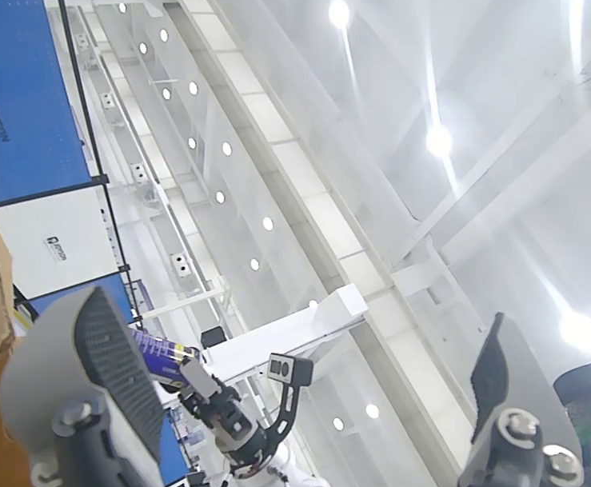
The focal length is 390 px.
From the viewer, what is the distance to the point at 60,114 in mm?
2444

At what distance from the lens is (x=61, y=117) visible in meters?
2.464

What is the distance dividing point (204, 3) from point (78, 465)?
6.620 meters

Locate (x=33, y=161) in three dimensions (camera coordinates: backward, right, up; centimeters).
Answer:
(-263.5, -175.3, 54.9)

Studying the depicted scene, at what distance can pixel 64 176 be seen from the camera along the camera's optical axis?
2.821 m

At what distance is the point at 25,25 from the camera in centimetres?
201.3

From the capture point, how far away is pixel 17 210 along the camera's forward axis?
2.909m

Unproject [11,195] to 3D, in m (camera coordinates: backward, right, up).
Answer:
(-2.776, -2.031, 0.348)

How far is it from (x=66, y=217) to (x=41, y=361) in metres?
3.583

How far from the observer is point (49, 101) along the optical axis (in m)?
2.354

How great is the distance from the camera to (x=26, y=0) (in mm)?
1938

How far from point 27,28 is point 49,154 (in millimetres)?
835

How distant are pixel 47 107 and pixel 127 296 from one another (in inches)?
95.13

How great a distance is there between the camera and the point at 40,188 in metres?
2.828

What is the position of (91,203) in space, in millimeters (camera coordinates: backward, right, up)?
(-3147, -1641, 324)

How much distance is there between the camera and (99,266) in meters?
3.851
